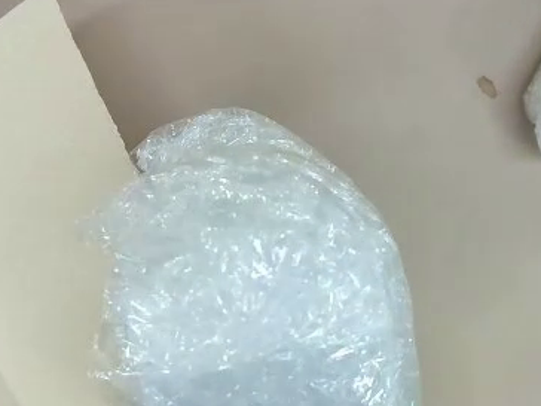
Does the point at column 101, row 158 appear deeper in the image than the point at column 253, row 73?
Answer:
no
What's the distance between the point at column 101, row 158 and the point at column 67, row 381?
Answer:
11.3cm
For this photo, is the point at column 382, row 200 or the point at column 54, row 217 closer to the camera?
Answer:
the point at column 54, row 217
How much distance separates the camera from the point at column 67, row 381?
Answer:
24.5cm
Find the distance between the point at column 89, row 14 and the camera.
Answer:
33.0cm
